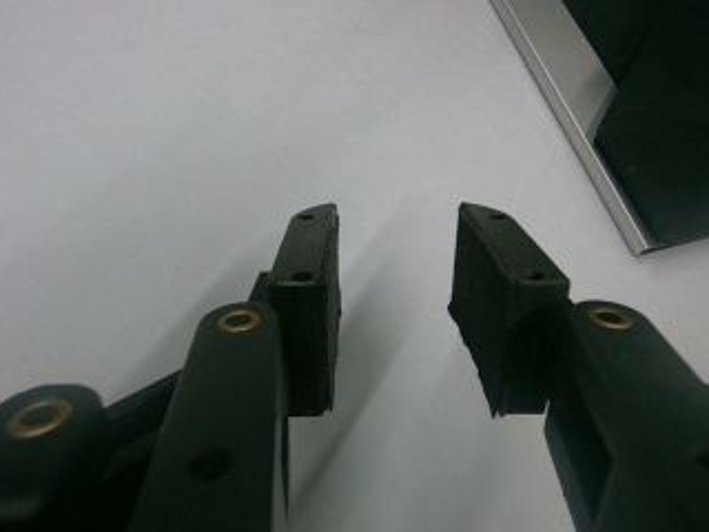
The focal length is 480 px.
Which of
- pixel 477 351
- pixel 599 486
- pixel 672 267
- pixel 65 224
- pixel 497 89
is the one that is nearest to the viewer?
pixel 599 486

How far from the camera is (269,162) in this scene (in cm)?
14.6

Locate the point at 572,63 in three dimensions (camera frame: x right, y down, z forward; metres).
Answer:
(0.091, -0.084, 0.197)

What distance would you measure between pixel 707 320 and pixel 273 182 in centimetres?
14.7

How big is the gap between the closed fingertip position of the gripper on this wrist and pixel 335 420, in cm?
4.5

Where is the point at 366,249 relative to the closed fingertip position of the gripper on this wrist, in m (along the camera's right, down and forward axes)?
(-0.004, 0.000, 0.033)

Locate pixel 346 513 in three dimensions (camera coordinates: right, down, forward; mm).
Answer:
(-2, 56, 109)

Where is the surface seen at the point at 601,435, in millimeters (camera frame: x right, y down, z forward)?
(32, 22, 61)

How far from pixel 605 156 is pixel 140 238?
16.0cm

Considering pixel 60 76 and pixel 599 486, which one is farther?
pixel 60 76

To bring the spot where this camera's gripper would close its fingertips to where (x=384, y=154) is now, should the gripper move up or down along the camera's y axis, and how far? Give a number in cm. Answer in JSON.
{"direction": "up", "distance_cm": 3.2}

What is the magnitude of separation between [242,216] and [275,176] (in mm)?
17

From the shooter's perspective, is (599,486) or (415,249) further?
(415,249)

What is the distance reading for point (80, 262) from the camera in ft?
0.398

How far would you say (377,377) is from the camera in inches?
4.87

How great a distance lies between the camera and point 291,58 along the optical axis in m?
0.167

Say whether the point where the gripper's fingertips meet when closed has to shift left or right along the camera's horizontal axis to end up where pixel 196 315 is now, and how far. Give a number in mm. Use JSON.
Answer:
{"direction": "left", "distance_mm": 47}

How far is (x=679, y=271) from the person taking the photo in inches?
6.33

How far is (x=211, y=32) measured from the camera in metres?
0.165

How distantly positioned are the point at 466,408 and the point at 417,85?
0.115 metres

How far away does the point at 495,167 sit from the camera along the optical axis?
0.165 meters

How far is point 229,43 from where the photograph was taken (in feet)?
0.541

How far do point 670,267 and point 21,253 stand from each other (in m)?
0.195

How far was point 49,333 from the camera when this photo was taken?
0.369 ft

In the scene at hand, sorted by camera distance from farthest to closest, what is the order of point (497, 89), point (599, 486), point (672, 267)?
point (497, 89) → point (672, 267) → point (599, 486)

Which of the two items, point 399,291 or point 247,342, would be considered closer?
point 247,342

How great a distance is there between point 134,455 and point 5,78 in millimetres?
131
